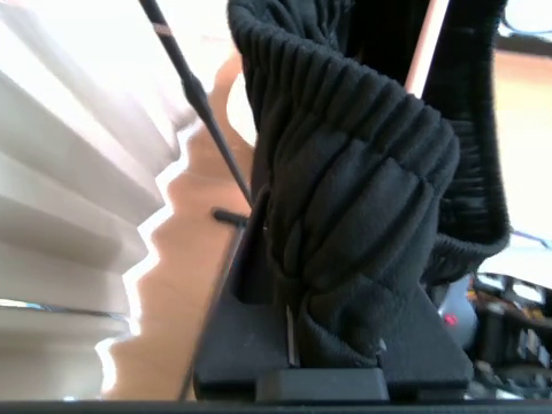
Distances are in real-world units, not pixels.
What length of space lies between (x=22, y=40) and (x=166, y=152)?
2.273 feet

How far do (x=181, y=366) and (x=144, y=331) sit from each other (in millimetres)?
187

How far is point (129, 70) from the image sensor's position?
1.110m

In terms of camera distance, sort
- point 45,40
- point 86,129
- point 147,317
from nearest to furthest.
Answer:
point 45,40
point 86,129
point 147,317

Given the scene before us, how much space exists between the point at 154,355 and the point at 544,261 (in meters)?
1.217

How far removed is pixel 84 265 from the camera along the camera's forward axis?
3.731ft

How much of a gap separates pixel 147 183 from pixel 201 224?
24.8 centimetres

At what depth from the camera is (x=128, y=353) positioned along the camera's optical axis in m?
1.303

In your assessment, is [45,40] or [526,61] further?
[526,61]

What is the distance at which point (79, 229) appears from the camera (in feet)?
3.524

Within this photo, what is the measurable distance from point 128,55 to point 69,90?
0.797 feet

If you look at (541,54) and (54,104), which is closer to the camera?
(54,104)

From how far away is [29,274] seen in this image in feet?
3.048

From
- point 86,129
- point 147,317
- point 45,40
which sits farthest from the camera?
point 147,317

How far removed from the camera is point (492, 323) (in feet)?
3.121

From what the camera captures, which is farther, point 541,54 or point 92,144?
point 541,54

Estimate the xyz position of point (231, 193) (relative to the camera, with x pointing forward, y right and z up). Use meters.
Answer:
(1.453, -0.171, 0.051)

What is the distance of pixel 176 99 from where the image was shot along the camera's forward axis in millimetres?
1413

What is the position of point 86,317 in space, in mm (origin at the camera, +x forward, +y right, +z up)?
(1155, -583, -342)

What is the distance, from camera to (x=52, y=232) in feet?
3.206

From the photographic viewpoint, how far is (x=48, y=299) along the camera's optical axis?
1007mm

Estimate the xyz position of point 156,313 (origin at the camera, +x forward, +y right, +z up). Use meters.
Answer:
(1.338, -0.424, -0.380)

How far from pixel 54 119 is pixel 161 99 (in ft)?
1.559
